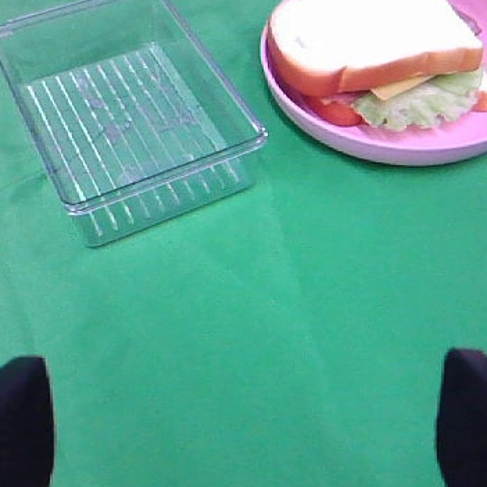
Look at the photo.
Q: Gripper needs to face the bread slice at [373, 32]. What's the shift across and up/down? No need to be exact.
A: 0.10 metres right, 0.03 metres up
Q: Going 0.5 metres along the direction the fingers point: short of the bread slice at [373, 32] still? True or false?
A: False
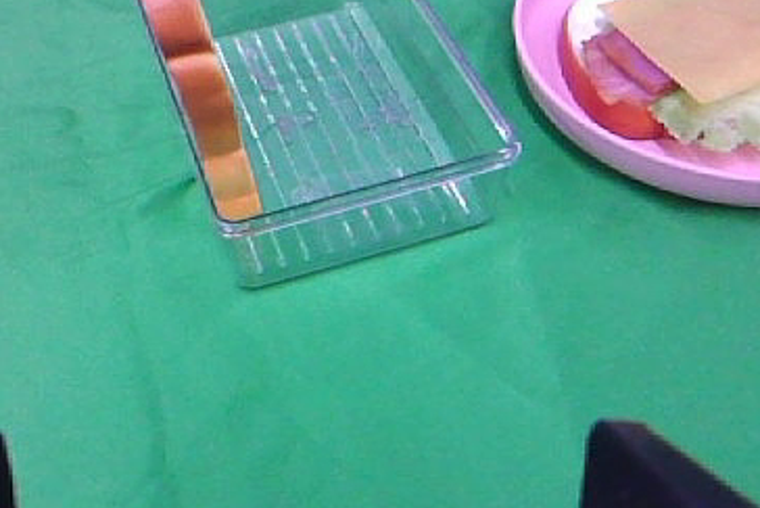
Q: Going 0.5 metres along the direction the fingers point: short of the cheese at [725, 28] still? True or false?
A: False
